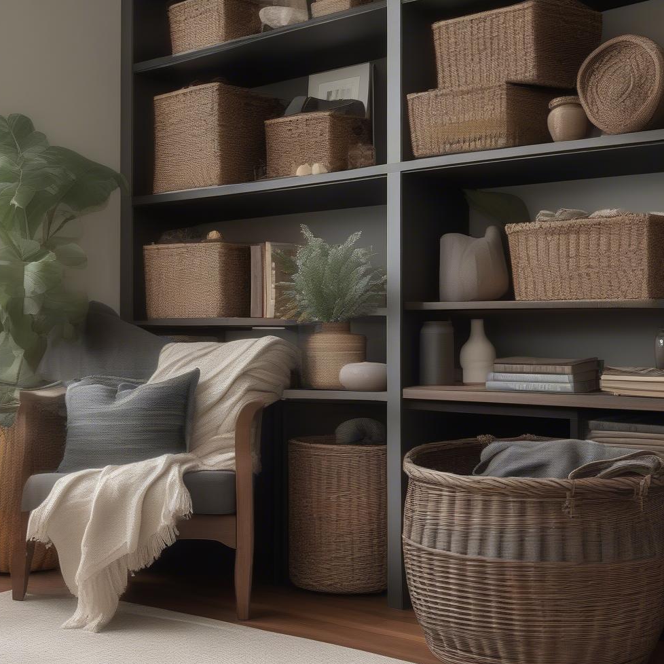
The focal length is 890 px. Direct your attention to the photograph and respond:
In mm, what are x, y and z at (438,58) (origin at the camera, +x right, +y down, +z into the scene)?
(335, -860, 2789)

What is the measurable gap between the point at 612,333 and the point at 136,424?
60.7 inches

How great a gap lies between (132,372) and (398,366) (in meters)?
0.97

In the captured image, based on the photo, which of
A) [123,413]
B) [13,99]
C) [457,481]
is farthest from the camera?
[13,99]

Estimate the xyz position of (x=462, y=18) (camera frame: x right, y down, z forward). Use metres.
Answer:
(0.40, -0.96, 2.71)

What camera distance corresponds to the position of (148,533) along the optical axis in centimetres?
247

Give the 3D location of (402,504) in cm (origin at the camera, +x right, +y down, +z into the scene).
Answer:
(22, 53, 274)

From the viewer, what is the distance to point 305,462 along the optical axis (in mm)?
2893

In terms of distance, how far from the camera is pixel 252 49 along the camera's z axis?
3.25 metres

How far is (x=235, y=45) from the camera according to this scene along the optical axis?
322 centimetres

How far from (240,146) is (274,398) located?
1.04 m

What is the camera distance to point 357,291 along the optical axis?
9.36 feet

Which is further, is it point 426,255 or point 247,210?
point 247,210

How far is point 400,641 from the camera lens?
2.38 meters

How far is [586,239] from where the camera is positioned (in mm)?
2487

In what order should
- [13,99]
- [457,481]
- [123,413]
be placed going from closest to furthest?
1. [457,481]
2. [123,413]
3. [13,99]

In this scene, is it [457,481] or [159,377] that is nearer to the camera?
[457,481]

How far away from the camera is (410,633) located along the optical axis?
246 cm

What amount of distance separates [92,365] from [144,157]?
0.98 meters

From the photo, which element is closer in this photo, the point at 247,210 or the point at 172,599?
the point at 172,599

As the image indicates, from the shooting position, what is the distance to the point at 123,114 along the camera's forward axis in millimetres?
3621

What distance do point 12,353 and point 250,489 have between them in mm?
1058

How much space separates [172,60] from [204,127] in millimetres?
334
